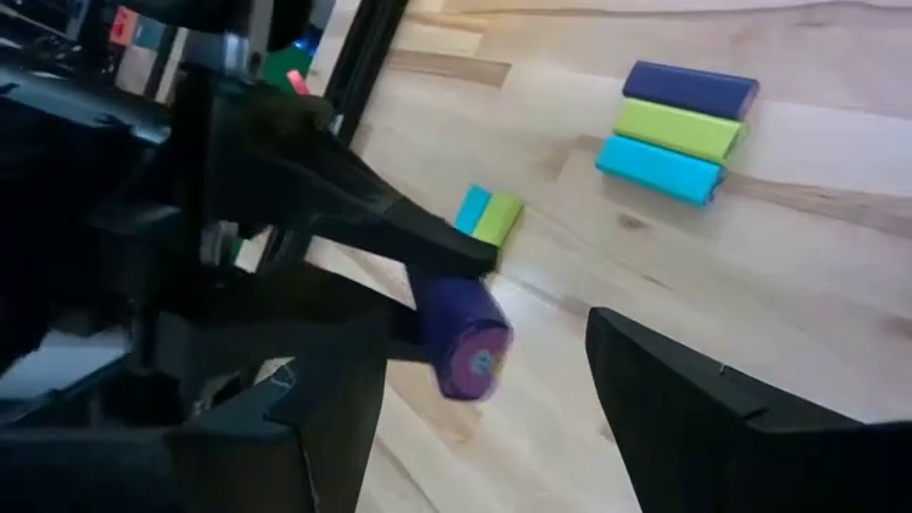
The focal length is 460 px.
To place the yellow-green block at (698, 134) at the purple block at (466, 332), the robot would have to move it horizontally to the left in the image.
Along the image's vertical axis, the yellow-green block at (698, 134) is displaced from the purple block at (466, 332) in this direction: up.
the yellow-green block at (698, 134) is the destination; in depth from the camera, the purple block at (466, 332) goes farther
